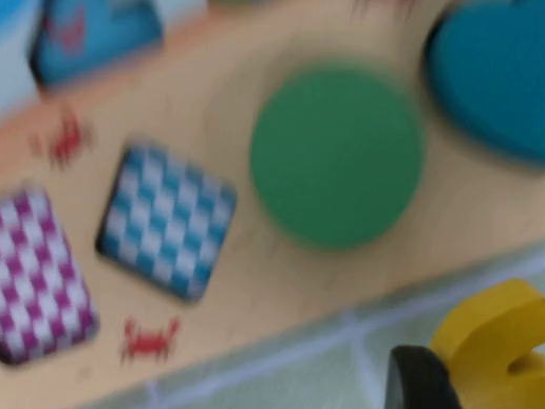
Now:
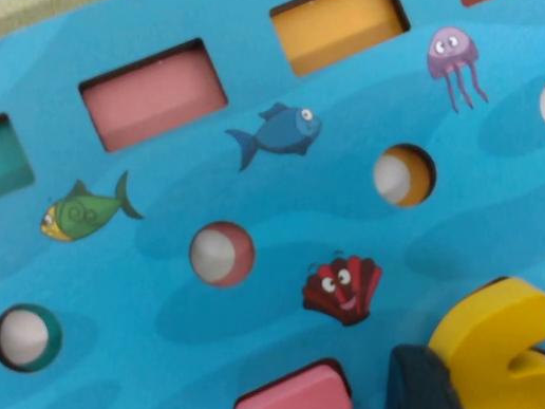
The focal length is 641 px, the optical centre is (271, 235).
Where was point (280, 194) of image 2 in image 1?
out of view
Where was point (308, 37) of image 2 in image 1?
out of view
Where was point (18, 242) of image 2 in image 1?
out of view
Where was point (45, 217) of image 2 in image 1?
out of view
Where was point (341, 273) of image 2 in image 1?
out of view
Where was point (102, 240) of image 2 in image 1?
out of view
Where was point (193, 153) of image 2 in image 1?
out of view
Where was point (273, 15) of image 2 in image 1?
out of view
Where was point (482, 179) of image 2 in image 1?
out of view
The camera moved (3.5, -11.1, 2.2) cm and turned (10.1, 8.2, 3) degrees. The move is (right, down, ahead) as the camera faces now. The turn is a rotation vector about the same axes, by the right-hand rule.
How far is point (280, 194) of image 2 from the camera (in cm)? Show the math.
In image 1: out of view, so can't triangulate
Depth ≈ 13.0 cm
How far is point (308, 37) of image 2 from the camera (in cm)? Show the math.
In image 1: out of view, so can't triangulate
Depth ≈ 13.6 cm
